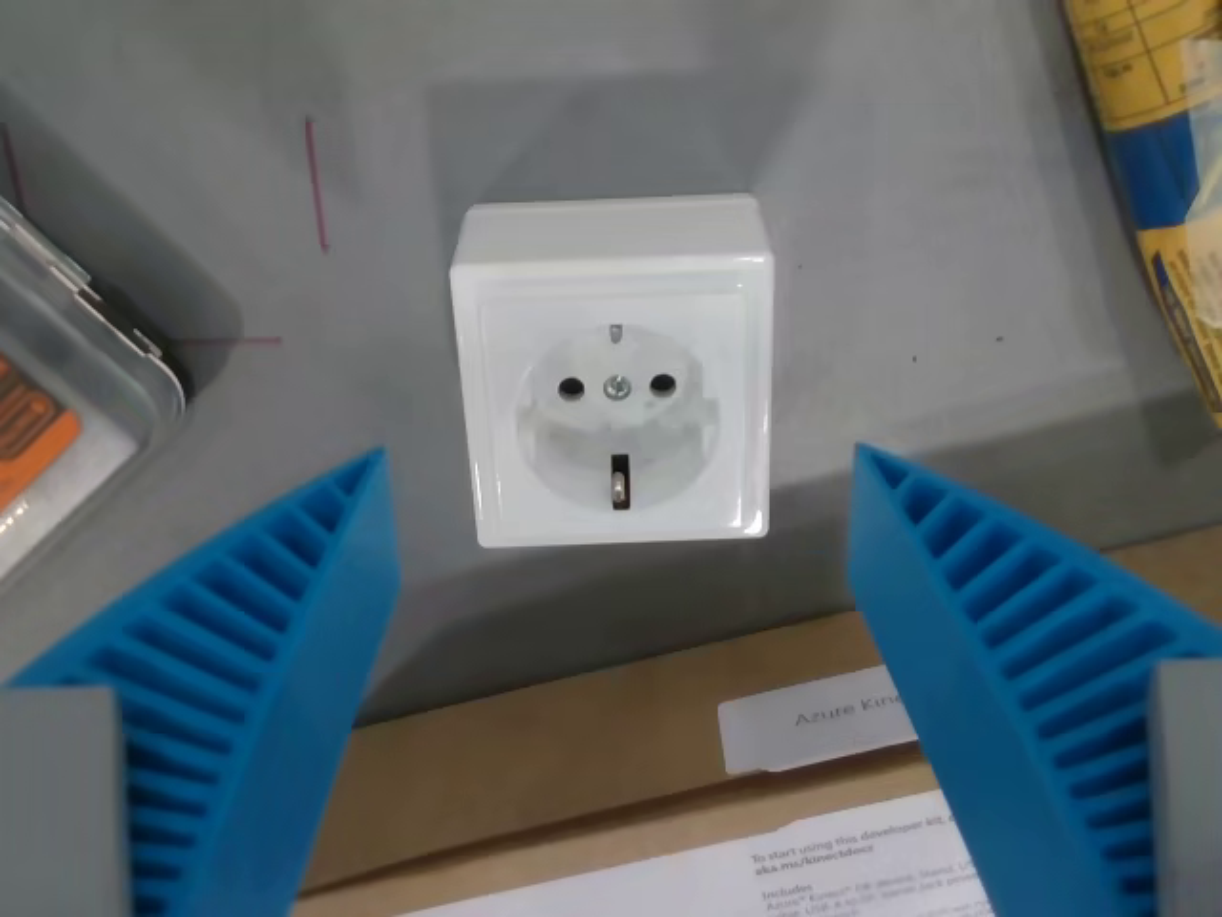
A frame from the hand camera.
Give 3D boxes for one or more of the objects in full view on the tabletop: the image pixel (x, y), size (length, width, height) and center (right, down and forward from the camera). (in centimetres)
- white power socket: [615, 356]; [6.0, 6.0, 5.1]; [0.1, -2.1, 24.6] cm

